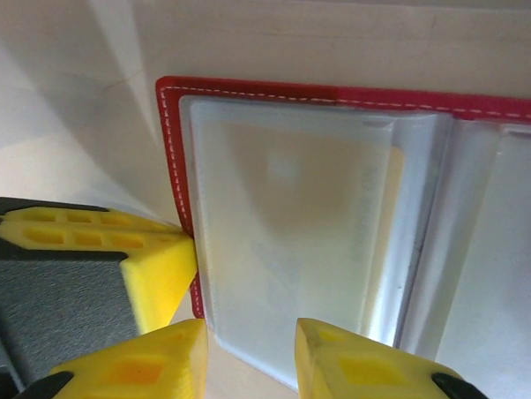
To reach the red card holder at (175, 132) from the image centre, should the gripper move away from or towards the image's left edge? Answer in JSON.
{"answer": "towards"}
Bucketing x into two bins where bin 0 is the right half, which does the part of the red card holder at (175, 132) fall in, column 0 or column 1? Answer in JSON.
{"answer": "column 1"}
